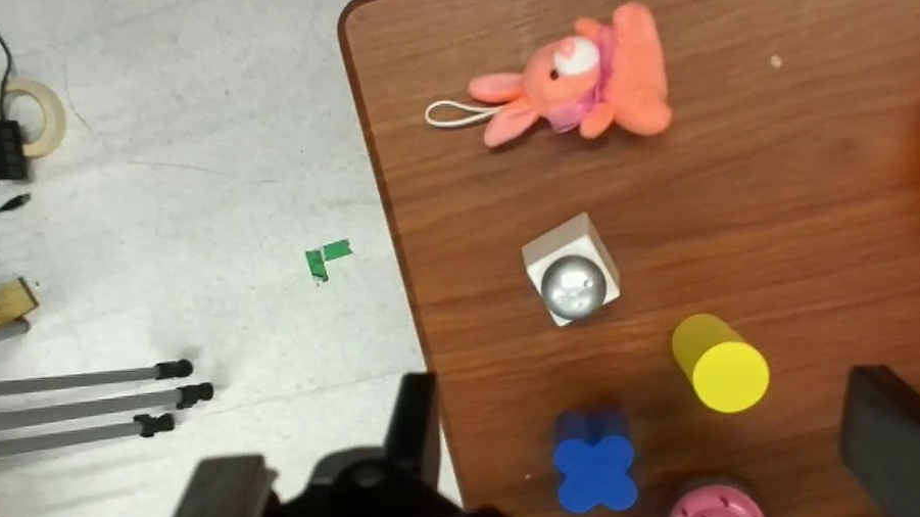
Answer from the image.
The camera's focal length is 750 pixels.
Operator: Pulling the yellow cylinder at [726, 367] to centre it in the picture: is the leading edge its left or right side?
Robot: Left.
Operator: Cropping in from just one edge, from which edge, bottom or top, would the pink bunny survive longer than the yellow cylinder at [726, 367]?
Robot: Bottom.
